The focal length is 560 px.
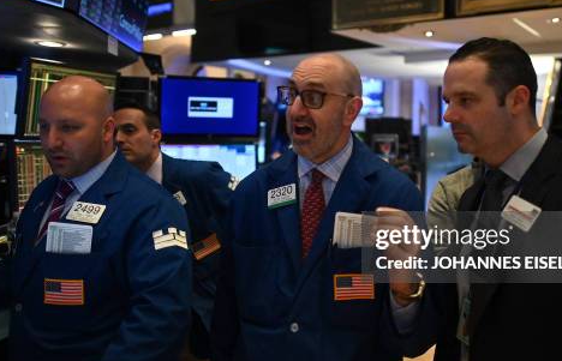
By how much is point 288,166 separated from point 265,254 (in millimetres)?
313

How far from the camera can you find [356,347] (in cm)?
158

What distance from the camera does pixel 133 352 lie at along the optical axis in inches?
58.8

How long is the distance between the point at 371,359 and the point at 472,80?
0.84 metres

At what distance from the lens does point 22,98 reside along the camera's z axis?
8.11 ft

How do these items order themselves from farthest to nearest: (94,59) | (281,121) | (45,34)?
(281,121) → (94,59) → (45,34)

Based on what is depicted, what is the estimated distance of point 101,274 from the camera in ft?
5.30

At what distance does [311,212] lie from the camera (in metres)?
1.74

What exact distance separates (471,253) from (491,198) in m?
0.16

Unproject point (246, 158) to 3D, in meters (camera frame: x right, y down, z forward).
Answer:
(-0.26, -0.16, 4.24)

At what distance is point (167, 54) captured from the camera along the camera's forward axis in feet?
40.6

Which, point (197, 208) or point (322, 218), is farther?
point (197, 208)

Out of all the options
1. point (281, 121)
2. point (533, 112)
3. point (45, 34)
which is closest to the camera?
point (533, 112)

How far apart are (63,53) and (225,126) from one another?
1.24 m

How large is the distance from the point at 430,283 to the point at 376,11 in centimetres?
588

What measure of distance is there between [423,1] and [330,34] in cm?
358

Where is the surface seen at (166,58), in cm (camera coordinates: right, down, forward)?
(-254, -271, 1238)

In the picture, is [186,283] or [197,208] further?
[197,208]

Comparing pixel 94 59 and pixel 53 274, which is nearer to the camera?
pixel 53 274

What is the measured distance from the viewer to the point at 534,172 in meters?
1.35

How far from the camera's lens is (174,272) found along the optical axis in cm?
159

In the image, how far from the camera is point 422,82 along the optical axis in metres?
15.6

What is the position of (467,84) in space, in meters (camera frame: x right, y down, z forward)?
(0.49, -0.25, 1.46)
